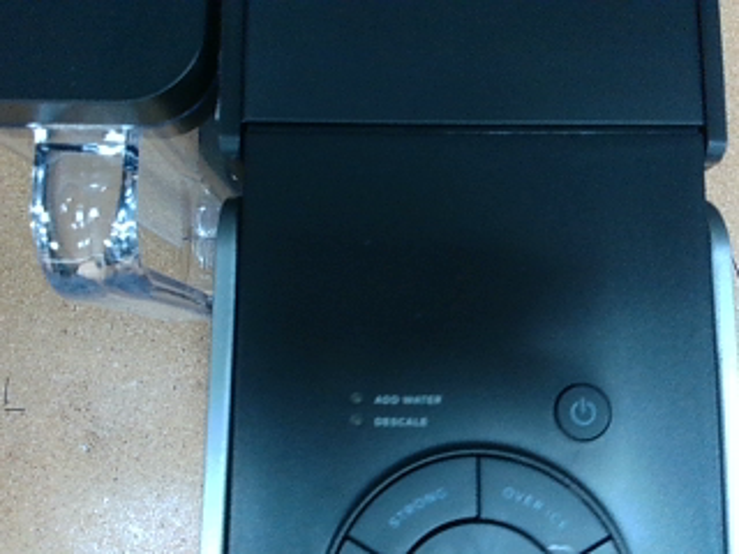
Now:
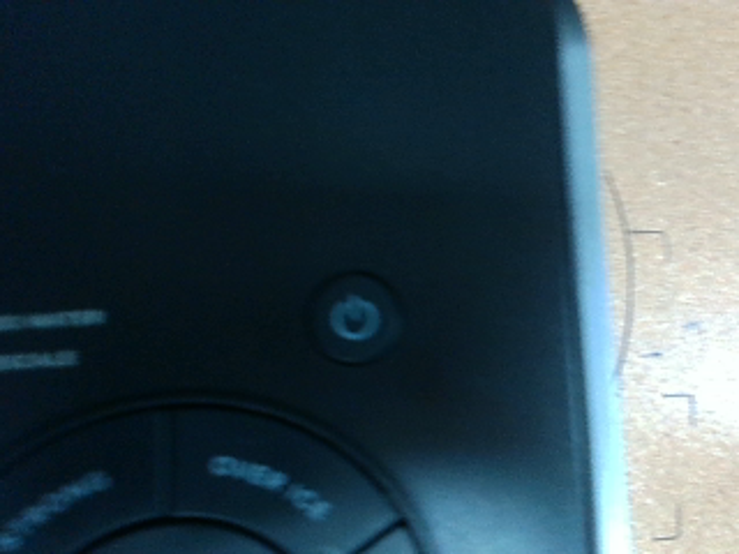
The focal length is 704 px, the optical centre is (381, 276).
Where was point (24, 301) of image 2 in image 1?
[402, 389]
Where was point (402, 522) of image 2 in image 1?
[611, 538]
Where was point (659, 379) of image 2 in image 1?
out of view
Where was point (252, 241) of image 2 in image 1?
[525, 362]
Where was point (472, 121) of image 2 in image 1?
[658, 296]
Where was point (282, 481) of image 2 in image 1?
[541, 505]
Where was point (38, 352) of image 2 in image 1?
[409, 417]
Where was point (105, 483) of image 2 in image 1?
[444, 495]
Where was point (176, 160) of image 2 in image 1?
[484, 313]
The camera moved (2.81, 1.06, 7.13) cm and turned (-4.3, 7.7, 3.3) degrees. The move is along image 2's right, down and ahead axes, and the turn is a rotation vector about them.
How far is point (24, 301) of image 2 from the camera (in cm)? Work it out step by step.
Same point in image 1: (402, 389)
Lens distortion: small
Corrected for the turn = (402, 389) rotated by (4.3, -7.7, -3.3) degrees = (312, 337)
Disparity in x = 312 - 24 = 288 px
Pixels from centre = 312 - 381 = -69 px
Depth = (focal length · move right - pixels from centre · move ahead) / disparity = (704 · 2.81 - (-69) · 7.13) / 288 = (1978.24 - (-491.97)) / 288 = 2470.21 / 288 = 8.6 cm
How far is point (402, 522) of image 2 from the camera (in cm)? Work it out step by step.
Same point in image 1: (611, 538)
Lens distortion: small
Corrected for the turn = (611, 538) rotated by (4.3, -7.7, -3.3) degrees = (518, 461)
Disparity in x = 518 - 402 = 116 px
Pixels from centre = 518 - 381 = 137 px
Depth = (focal length · move right - pixels from centre · move ahead) / disparity = (704 · 2.81 - 137 · 7.13) / 116 = (1978.24 - 976.81) / 116 = 1001.43 / 116 = 8.6 cm
